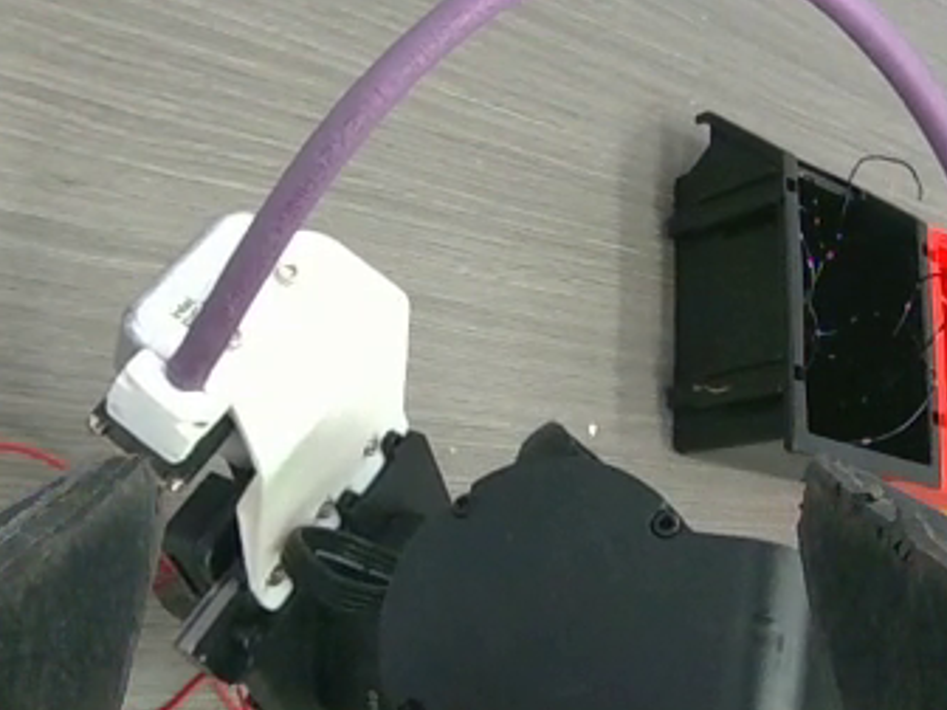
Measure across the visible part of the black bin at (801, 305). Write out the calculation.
Real size ≈ 13.2 cm
Edges: (677, 298), (931, 298)
Apparent size = 931 - 677 = 254 px
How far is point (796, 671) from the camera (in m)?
0.160
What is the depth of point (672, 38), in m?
0.595
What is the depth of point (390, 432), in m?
0.266
